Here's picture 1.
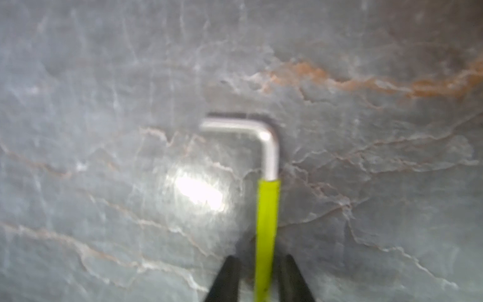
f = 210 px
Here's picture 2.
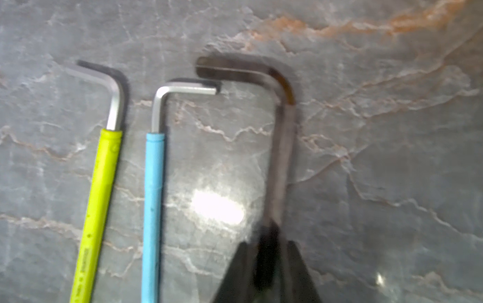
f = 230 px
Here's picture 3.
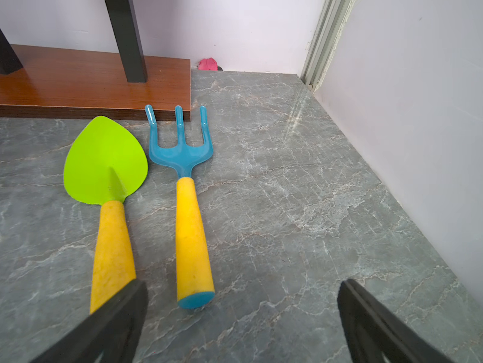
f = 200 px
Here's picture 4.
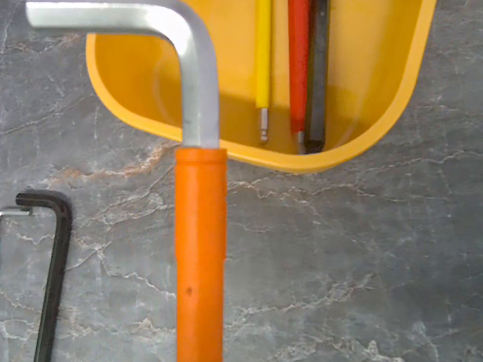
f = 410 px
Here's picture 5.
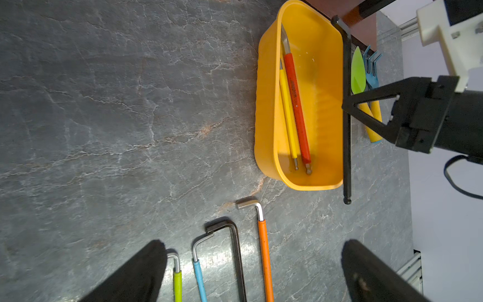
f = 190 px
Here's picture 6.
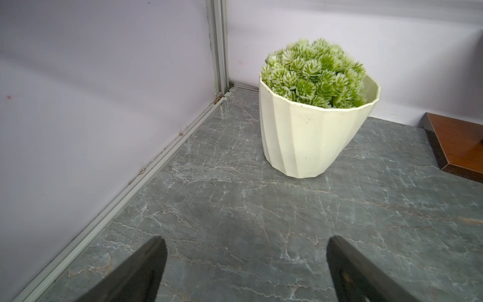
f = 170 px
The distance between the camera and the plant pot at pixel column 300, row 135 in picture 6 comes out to 7.2 inches.
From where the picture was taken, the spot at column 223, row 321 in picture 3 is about 5.9 inches away.
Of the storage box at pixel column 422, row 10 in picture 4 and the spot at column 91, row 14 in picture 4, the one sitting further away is the storage box at pixel column 422, row 10 in picture 4.
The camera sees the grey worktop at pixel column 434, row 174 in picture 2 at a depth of 3.1 inches.
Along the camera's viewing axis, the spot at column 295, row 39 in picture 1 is 3.0 inches out.
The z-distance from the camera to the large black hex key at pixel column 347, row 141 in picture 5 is 9.2 inches.
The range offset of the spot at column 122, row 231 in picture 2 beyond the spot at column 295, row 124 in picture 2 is 1.1 inches.
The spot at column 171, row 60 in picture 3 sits 13.7 inches from the camera.
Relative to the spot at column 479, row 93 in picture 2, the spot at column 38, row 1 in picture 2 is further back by 1.7 inches.
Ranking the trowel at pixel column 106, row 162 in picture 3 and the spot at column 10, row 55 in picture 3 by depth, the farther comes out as the spot at column 10, row 55 in picture 3.
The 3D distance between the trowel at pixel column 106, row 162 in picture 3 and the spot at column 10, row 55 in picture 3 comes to 8.2 inches.
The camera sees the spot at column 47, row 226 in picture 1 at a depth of 4.4 inches.
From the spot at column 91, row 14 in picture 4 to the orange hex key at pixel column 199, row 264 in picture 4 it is 2.0 inches.
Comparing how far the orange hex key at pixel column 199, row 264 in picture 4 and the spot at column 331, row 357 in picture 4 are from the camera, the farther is the spot at column 331, row 357 in picture 4.
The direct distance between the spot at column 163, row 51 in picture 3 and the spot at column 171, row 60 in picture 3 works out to 1.4 inches.
